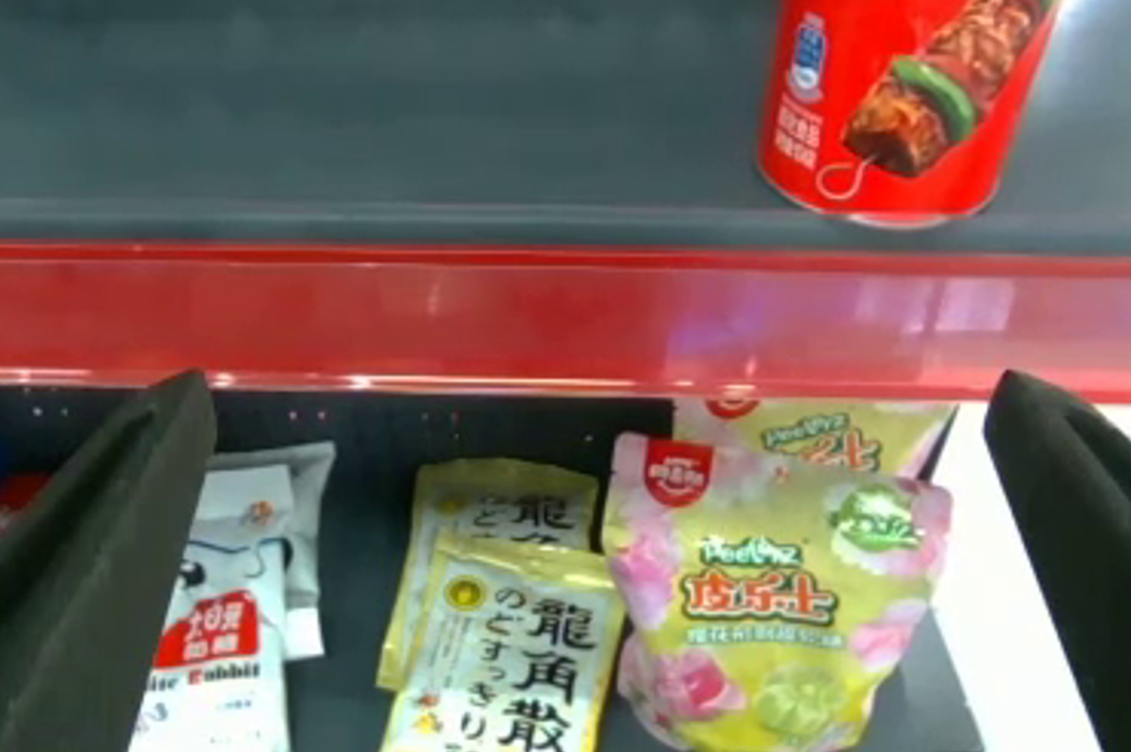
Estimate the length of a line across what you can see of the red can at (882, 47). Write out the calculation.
True size ≈ 6.2 cm
Endpoints: (778, 39), (1040, 61)
Size in the image = √((1040 − 778)² + (61 − 39)²) = 263 px
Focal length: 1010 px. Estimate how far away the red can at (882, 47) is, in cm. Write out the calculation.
Depth = focal length × true size ÷ size in the image = 1010 × 6.2 ÷ 263 = 23.8 cm
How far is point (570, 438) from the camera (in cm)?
75.5
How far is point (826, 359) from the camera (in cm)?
27.2
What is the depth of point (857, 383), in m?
0.275
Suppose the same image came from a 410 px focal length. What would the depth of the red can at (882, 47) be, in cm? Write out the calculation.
Depth = focal length × true size ÷ size in the image = 410 × 6.2 ÷ 263 = 9.7 cm
